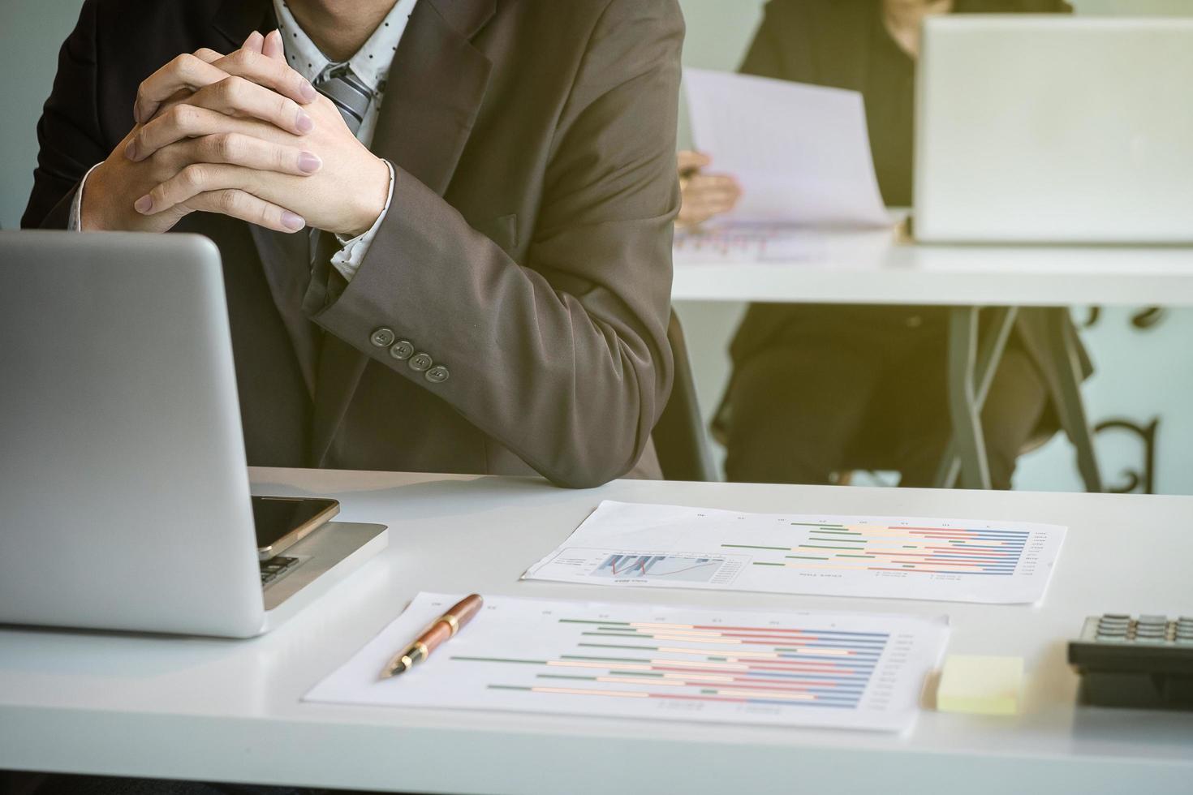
[request] Estimate depth: the person's dark trousers. Tell me briefly.
[reply] Looks like 94.0 inches.
[request] How far into the scene is the yellow sticky note, counting from the camera? Tell me briefly.
[reply] About 35.3 inches.
[request] Find the depth of the white shirt cuff at (360,241). Tell me briefly.
[reply] Close to 46.9 inches.
